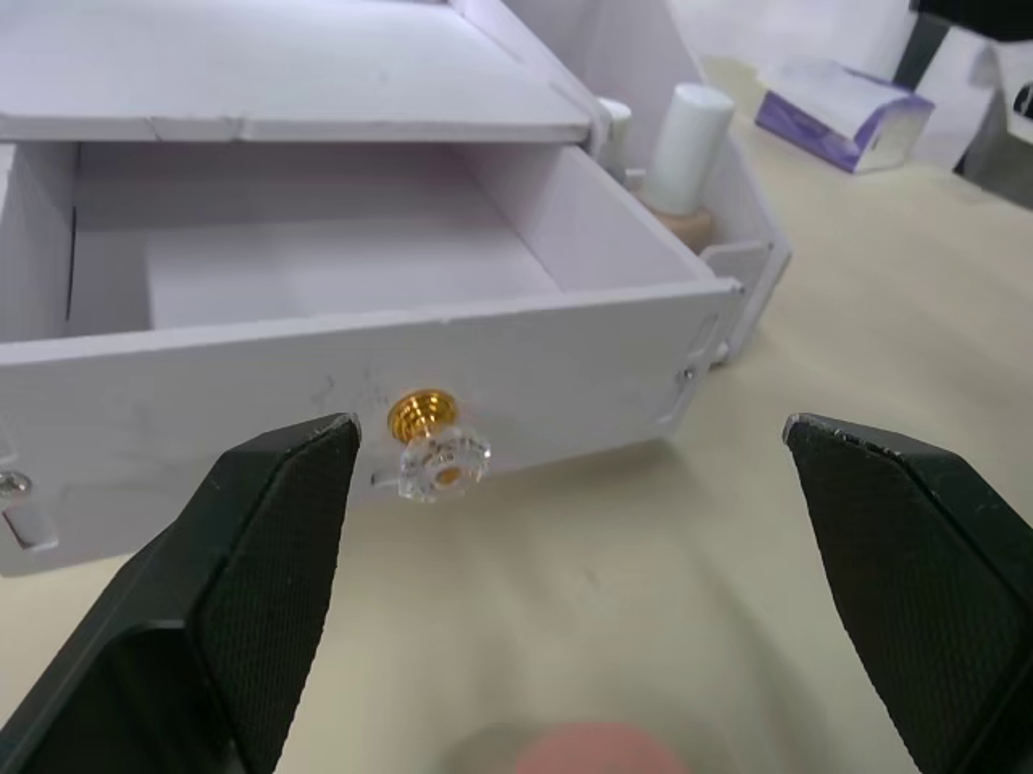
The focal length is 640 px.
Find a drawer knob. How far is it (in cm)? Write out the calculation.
Position in the image: (446, 458)
Edges: (433, 391), (448, 496)
Size in the image = √((448 − 433)² + (496 − 391)²) = 106 px
Physical size ≈ 2.1 cm
Depth = focal length × physical size / size in the image = 640 × 2.1 / 106 = 12.7 cm
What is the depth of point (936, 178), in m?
0.659
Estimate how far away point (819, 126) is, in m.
0.569
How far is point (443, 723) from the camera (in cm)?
17.6
